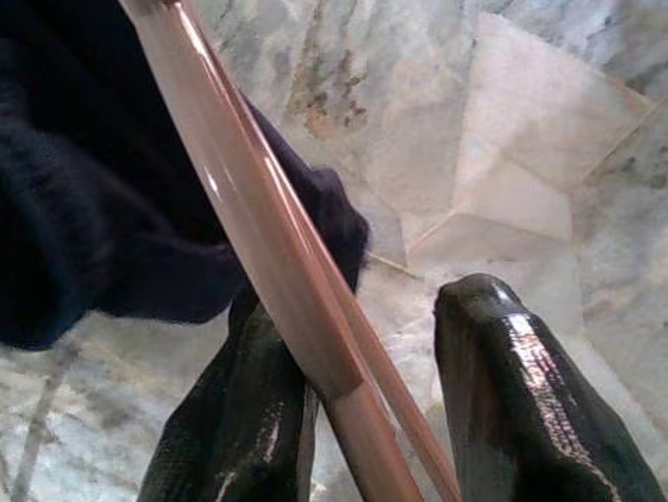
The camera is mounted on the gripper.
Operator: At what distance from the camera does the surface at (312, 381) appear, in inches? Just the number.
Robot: 2.9
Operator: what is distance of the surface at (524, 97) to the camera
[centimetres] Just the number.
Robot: 92.5
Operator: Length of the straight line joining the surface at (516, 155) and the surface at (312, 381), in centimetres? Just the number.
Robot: 87.8
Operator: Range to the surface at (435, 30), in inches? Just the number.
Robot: 40.3
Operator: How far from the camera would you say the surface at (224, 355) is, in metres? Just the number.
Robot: 0.075
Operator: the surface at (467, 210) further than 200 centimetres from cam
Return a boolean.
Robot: False
